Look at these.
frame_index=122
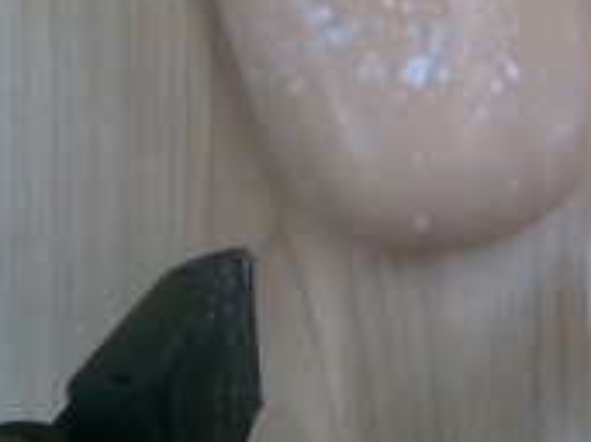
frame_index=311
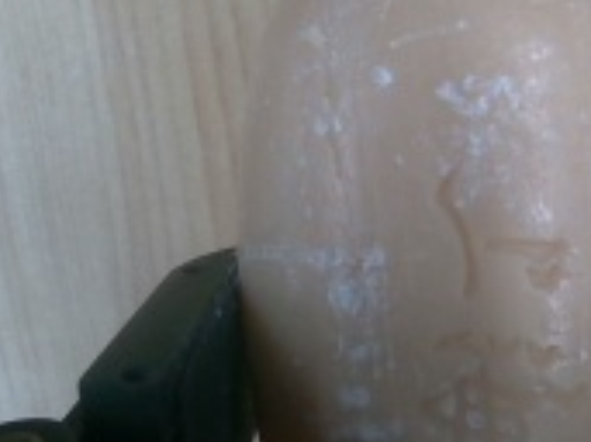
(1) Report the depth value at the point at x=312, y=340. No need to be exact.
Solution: Close to 75 millimetres.
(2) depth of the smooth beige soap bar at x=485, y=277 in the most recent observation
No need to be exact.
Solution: I'd estimate 68 millimetres.
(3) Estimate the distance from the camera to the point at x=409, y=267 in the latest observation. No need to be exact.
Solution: That's 70 millimetres.
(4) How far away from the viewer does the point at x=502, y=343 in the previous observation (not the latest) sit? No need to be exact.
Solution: 129 millimetres, roughly.
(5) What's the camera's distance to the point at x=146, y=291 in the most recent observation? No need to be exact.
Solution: Estimated at 192 millimetres.
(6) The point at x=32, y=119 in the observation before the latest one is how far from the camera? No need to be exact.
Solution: That's 141 millimetres.
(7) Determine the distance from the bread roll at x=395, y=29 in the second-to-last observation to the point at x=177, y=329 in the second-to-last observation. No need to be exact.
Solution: Approximately 61 millimetres.
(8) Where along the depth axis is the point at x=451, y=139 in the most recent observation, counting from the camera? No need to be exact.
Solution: Roughly 68 millimetres from the viewpoint.
